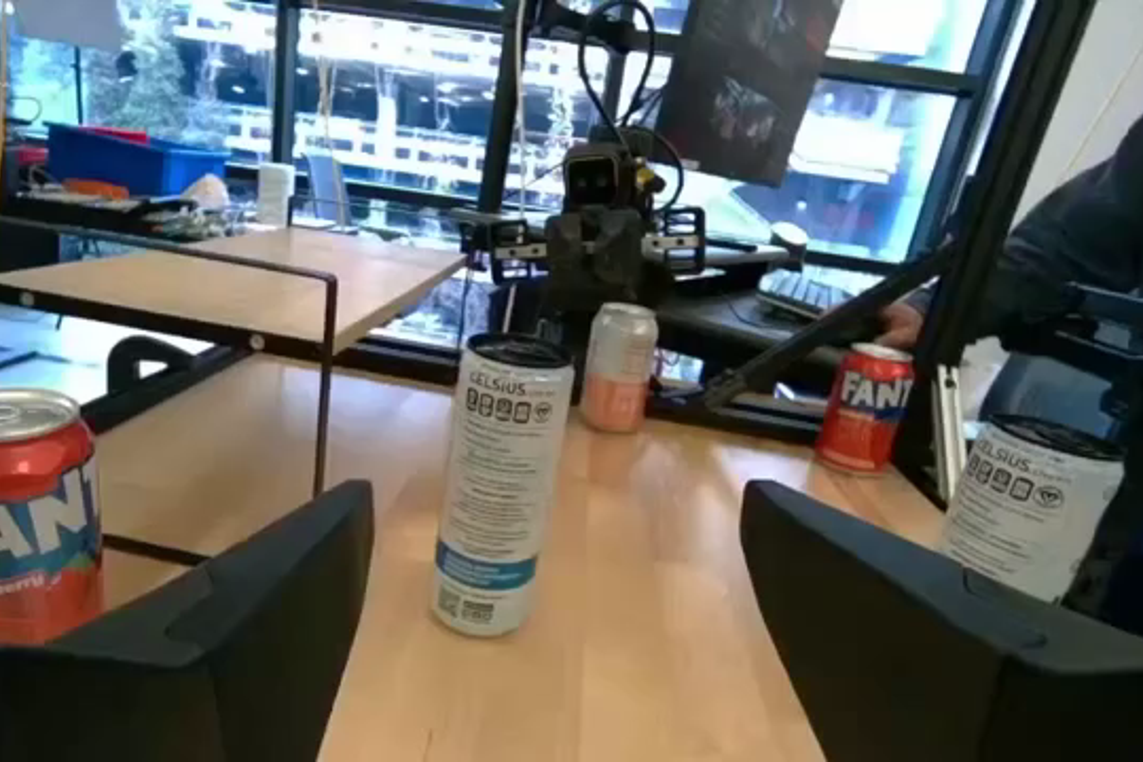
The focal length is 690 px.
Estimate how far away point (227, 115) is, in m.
3.253
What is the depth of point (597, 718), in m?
0.325
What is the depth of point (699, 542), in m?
0.502
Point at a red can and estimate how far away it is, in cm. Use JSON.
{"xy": [873, 384], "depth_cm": 64.1}
